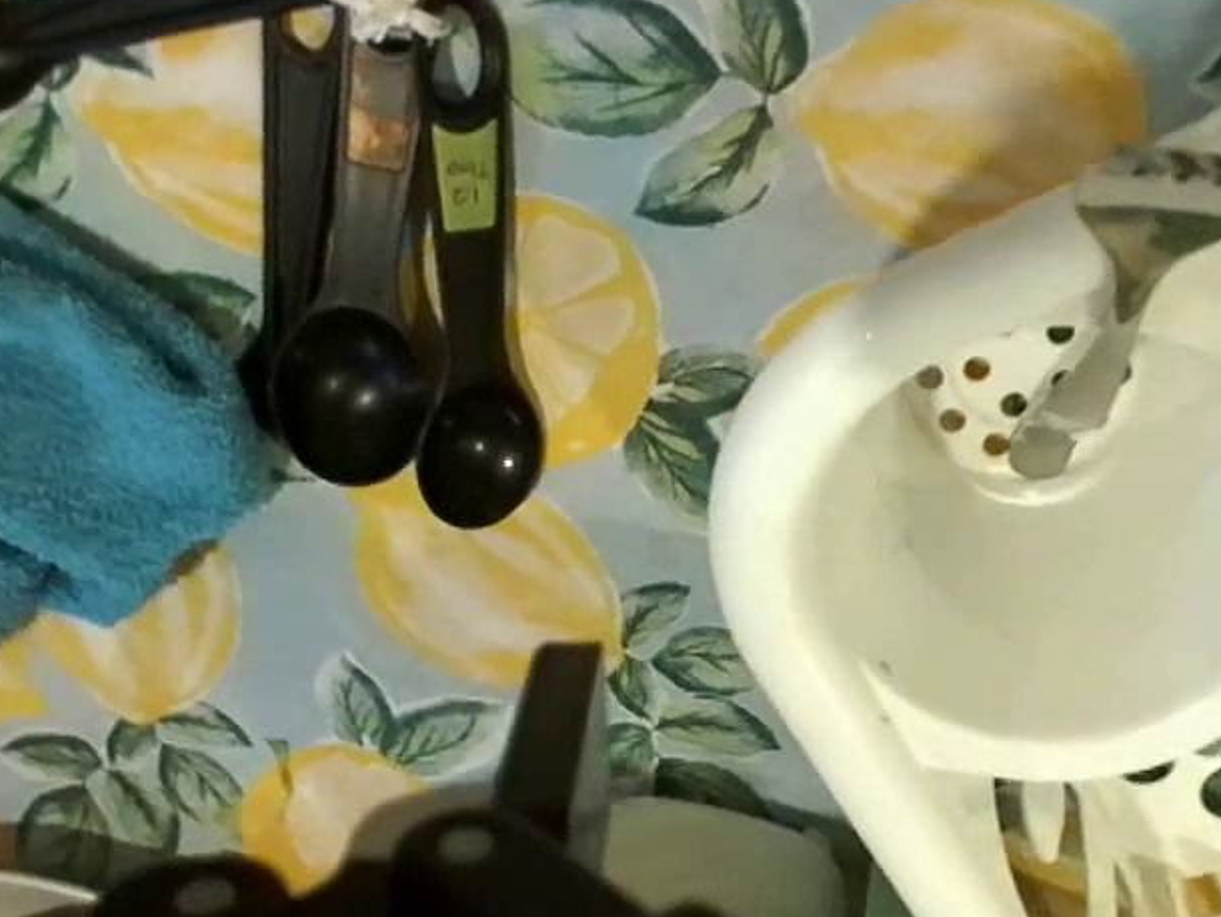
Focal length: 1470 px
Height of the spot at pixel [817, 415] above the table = 4 inches
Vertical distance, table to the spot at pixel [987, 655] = 3 inches
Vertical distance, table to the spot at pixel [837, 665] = 4 inches
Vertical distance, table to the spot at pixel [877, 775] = 4 inches
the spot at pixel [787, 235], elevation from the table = 0 inches
